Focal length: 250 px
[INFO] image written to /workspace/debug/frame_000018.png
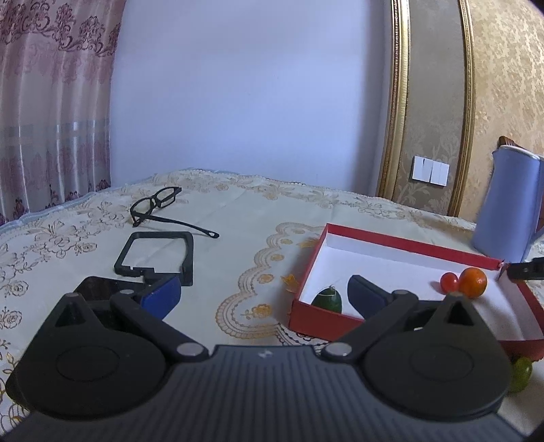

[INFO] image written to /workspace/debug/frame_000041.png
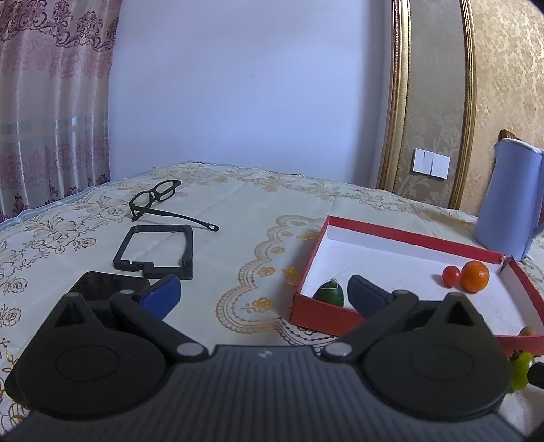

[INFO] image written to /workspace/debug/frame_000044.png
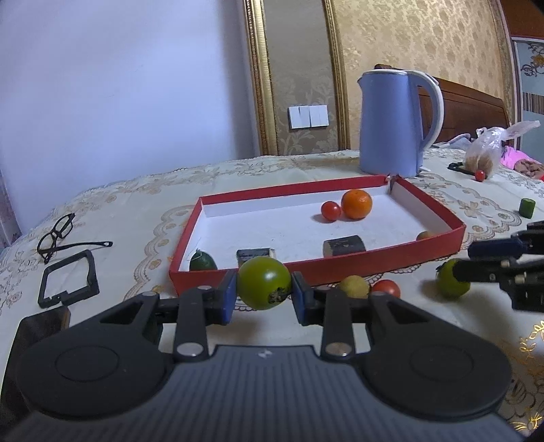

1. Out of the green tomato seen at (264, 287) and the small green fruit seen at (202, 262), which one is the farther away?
the small green fruit
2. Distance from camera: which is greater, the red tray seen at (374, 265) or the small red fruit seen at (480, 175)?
the small red fruit
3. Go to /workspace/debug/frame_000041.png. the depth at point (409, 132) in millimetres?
~794 millimetres
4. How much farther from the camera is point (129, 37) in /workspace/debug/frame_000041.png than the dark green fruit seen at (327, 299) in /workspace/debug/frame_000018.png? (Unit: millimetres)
659 millimetres
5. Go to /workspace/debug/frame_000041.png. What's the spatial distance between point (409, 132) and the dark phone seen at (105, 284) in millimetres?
~980 millimetres
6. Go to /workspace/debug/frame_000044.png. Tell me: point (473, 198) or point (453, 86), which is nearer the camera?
point (473, 198)
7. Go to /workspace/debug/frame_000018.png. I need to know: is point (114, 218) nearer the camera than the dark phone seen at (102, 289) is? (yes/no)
no
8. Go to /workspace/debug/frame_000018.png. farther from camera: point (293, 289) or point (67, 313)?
point (293, 289)
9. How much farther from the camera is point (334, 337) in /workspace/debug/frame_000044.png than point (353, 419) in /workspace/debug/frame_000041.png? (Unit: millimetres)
30 millimetres
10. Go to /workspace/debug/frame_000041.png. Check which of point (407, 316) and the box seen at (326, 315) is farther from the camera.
the box seen at (326, 315)
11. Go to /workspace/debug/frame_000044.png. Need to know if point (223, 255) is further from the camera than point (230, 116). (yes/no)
no
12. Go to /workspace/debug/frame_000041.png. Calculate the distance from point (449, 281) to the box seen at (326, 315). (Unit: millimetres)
~191 millimetres
